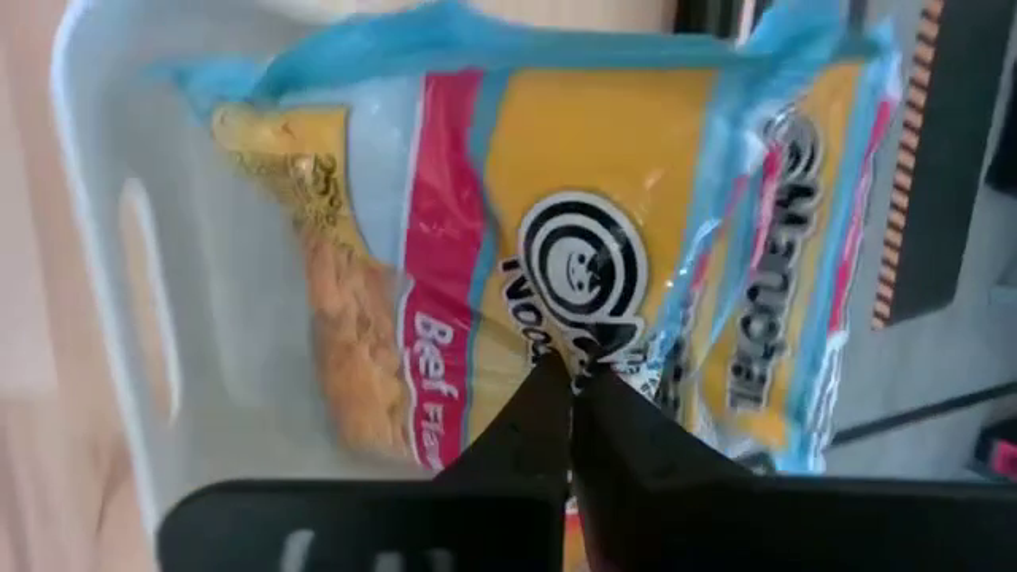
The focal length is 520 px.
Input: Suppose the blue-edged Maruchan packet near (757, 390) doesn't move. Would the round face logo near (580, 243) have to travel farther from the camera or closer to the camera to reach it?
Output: Farther
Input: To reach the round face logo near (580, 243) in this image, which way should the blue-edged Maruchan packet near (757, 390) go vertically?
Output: Up
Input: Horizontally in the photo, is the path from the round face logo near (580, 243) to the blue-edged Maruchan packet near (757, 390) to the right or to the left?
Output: Right
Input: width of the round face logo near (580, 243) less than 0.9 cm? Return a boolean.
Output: False
